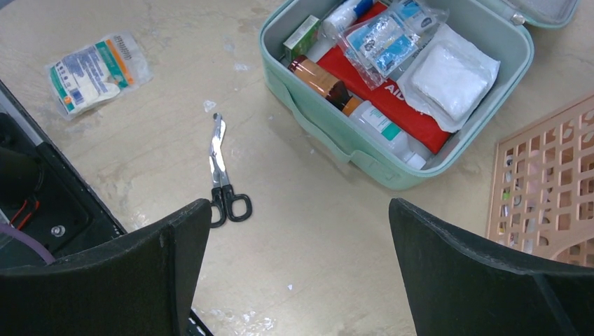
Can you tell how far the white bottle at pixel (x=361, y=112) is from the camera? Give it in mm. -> Around 347 millimeters.
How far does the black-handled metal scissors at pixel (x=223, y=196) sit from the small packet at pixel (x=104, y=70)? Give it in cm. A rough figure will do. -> Close to 24 centimeters.
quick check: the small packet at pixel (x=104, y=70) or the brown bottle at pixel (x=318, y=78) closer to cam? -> It looks like the brown bottle is nearer.
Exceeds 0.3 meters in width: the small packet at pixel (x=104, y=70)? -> No.
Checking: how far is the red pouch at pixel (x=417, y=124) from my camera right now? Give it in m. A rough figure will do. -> Around 0.37 meters.
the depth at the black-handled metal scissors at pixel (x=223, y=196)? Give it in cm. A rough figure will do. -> Maybe 37 centimeters.
